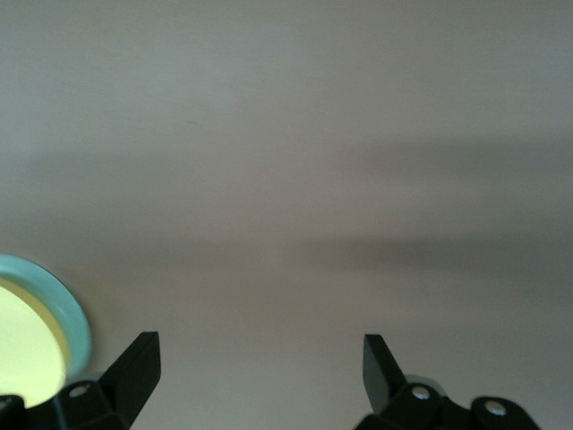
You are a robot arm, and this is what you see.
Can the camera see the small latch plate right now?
Nope
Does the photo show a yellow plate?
Yep
